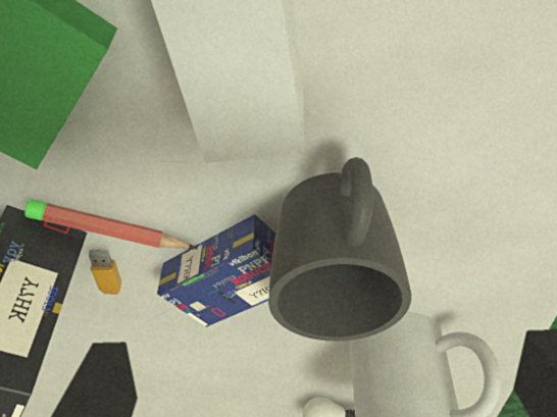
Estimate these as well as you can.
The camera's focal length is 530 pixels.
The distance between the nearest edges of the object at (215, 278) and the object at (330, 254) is 0.4 centimetres.
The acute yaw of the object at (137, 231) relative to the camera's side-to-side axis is 20°.
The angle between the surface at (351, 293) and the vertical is 5°.
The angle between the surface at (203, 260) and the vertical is 0°.
